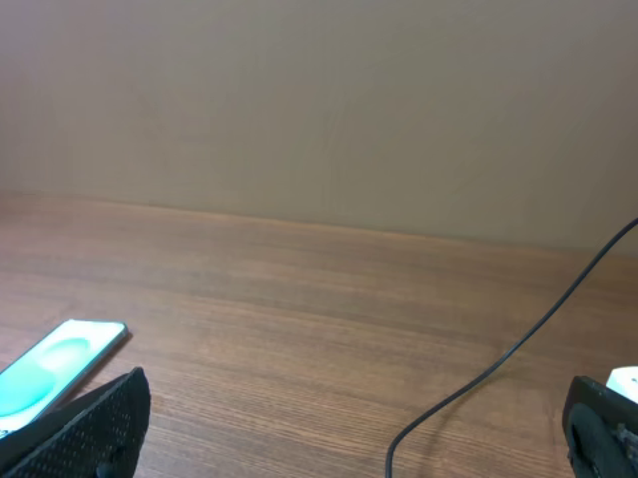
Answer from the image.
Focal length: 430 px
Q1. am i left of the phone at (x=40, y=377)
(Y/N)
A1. N.

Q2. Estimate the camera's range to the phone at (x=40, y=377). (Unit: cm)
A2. Approximately 34.9 cm.

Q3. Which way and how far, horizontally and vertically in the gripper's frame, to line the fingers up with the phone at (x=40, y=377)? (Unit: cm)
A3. 26.0 cm left; 17.8 cm down.

